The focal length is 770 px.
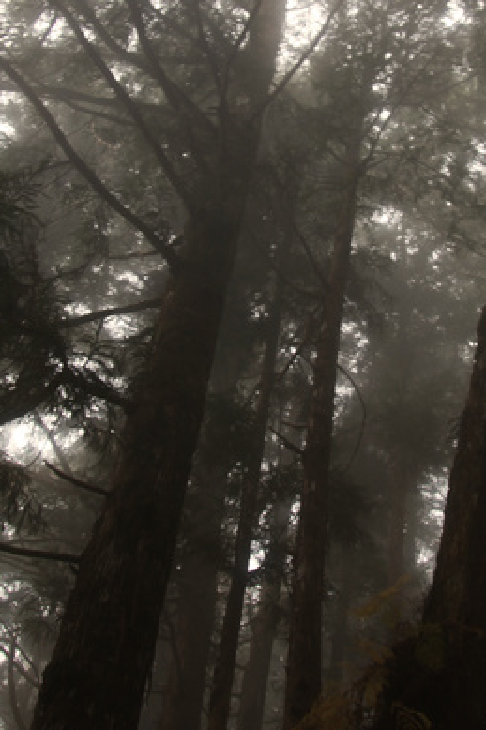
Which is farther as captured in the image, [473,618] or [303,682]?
[303,682]

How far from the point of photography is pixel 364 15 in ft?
28.4

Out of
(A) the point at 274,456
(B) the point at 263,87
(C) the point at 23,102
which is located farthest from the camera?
(A) the point at 274,456

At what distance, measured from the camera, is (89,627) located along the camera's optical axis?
5.13 meters

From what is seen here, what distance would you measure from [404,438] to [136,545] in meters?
8.76

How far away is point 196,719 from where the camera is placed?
1247 cm

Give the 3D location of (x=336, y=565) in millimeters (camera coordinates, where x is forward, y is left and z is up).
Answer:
(18047, -2081, -4162)

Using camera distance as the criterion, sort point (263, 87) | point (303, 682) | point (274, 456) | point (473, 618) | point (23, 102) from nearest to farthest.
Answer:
point (473, 618) → point (303, 682) → point (263, 87) → point (23, 102) → point (274, 456)

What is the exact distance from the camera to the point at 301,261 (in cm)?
1021

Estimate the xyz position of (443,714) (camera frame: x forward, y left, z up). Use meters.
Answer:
(3.38, -0.80, -1.33)

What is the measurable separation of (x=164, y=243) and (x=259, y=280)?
14.2 feet

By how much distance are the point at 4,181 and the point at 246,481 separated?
12.7 feet

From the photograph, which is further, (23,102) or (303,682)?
(23,102)

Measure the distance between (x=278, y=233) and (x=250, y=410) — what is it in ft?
7.89

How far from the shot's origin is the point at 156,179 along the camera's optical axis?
392 inches

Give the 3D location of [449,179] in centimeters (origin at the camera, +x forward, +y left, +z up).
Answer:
(845, -235, 211)

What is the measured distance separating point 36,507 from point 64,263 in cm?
713

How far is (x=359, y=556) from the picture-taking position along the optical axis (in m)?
16.8

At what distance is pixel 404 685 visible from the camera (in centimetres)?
343

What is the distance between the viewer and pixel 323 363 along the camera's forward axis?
691 cm

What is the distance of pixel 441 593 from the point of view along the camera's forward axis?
12.1 feet

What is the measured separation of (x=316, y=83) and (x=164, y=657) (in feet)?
47.9

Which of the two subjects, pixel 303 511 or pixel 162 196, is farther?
pixel 162 196
